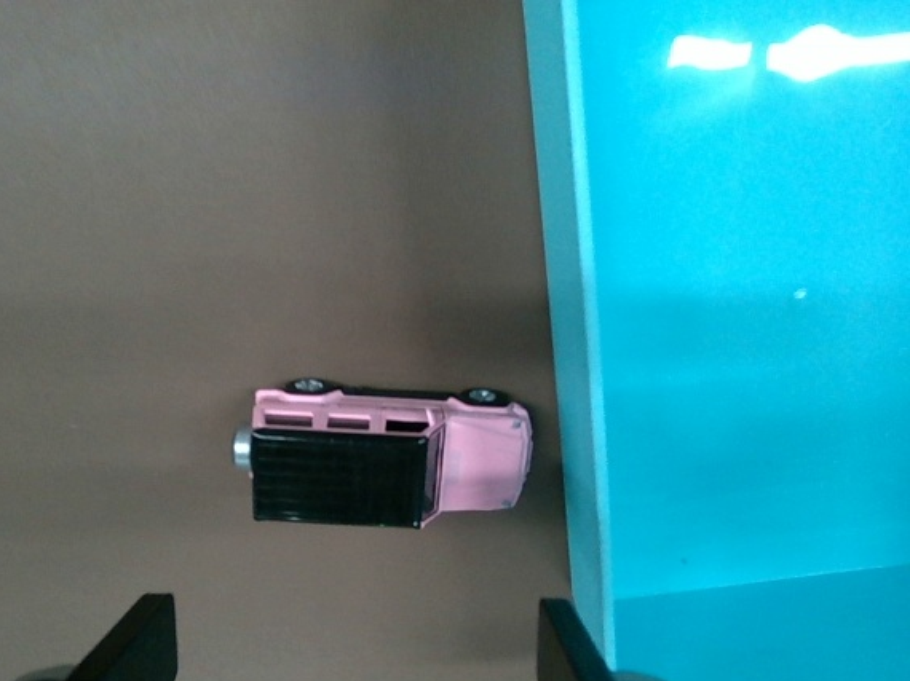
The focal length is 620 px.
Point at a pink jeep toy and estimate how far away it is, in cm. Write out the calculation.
Location: (332, 453)
Opposite edges: (233, 445), (528, 462)
Size in pixels = √((528 − 233)² + (462 − 445)²) = 295 px
Actual size ≈ 12.8 cm
Distance = focal length × actual size ÷ size in pixels = 620 × 12.8 ÷ 295 = 26.9 cm
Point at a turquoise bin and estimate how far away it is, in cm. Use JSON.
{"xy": [724, 139], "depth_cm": 25.6}
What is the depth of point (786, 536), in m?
0.313
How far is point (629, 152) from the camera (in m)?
0.257
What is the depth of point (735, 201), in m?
0.264
